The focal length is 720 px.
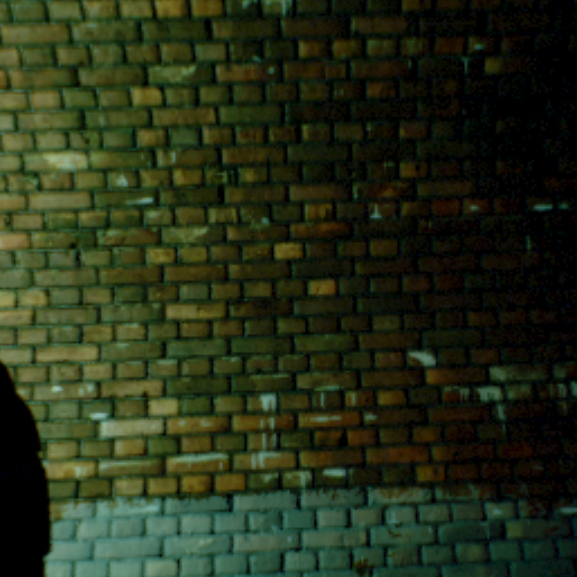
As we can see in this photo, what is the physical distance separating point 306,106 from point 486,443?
5.95 ft

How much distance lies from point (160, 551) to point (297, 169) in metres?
1.90

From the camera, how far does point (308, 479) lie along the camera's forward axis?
330 cm

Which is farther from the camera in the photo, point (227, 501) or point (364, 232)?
point (364, 232)

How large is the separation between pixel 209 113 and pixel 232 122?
0.37ft

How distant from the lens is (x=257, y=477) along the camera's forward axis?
3311mm

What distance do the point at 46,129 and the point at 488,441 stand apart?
2.56m

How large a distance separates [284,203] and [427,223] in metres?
0.72

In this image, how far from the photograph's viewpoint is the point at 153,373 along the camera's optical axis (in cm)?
349

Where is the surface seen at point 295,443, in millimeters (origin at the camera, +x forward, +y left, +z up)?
(3362, -38, -745)

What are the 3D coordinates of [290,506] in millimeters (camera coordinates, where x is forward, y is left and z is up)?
(3260, -15, -1019)

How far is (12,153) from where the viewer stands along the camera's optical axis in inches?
140

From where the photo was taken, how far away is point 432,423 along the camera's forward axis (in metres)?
3.37

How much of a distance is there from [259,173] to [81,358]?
1239 mm

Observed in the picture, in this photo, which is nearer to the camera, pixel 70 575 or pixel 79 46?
pixel 70 575

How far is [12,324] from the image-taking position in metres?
3.57

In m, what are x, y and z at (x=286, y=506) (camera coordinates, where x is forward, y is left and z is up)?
(3.26, 0.01, -1.02)

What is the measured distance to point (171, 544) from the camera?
10.5ft

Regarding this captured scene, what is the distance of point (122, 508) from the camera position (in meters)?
3.28

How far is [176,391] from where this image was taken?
3461 mm
